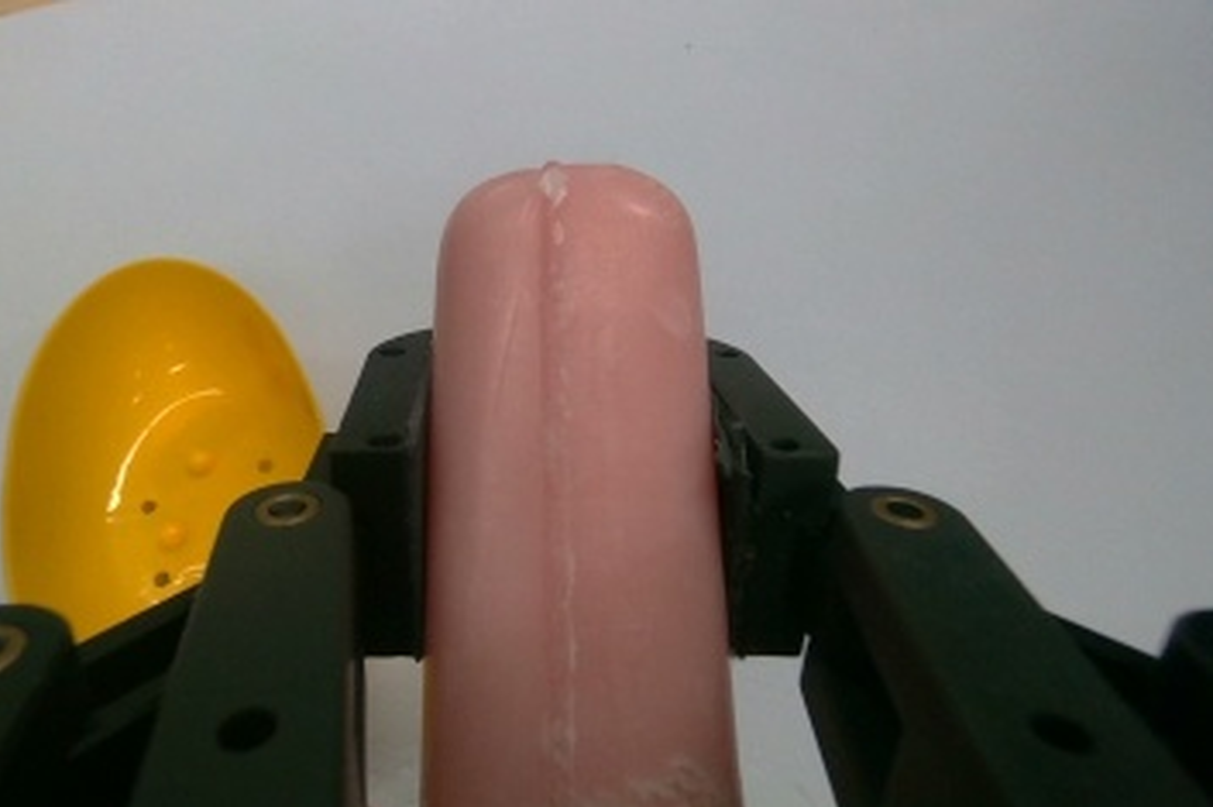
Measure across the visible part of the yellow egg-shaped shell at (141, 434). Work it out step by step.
True size ~ 8.2 cm
Edge pixels: (8, 572), (263, 309)
Size in pixels = sqrt((263 - 8)**2 + (572 - 309)**2) = 366 px
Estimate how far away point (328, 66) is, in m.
0.31
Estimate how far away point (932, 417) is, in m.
0.26
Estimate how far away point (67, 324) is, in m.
0.19
